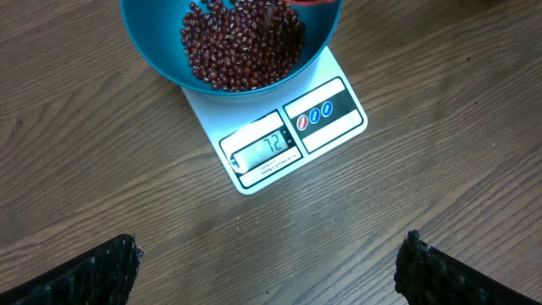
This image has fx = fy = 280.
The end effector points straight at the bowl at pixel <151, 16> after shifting 103 millimetres left and 74 millimetres up.
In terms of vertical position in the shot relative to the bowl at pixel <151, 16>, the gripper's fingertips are further down.
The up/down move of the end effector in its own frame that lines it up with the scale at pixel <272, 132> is 31 millimetres down.
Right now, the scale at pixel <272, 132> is 189 millimetres from the gripper tips.
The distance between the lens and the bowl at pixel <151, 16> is 231 millimetres.
